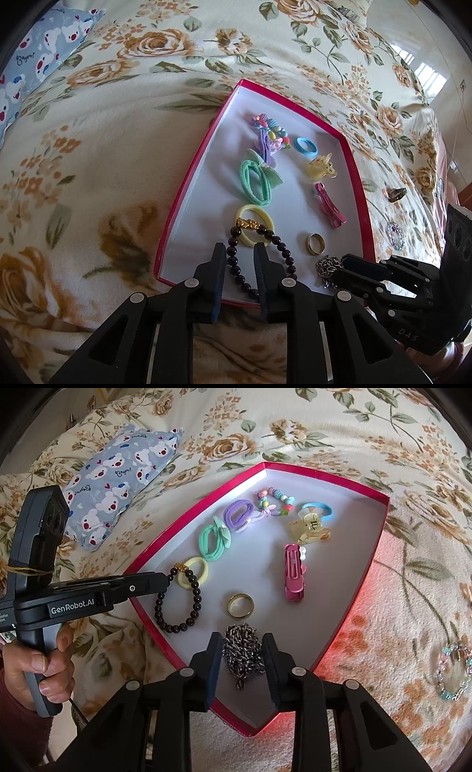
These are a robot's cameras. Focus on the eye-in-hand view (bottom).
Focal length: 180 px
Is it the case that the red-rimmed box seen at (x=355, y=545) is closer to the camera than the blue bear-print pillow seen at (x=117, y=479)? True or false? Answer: true
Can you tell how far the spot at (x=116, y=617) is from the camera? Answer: It's 23cm away.
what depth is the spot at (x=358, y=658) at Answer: Looks like 10cm.
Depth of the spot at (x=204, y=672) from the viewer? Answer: Looks like 8cm.
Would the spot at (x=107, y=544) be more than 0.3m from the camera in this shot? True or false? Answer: true
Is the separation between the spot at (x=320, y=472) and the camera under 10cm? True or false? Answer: false
